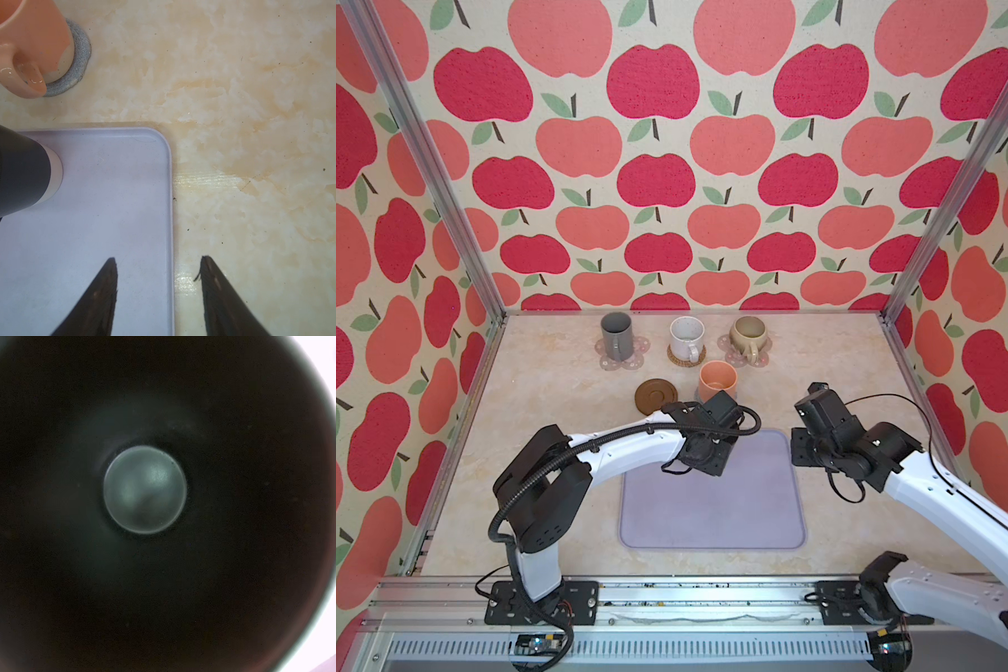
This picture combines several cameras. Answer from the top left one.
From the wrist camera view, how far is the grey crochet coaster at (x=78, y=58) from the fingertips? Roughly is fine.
26 centimetres.
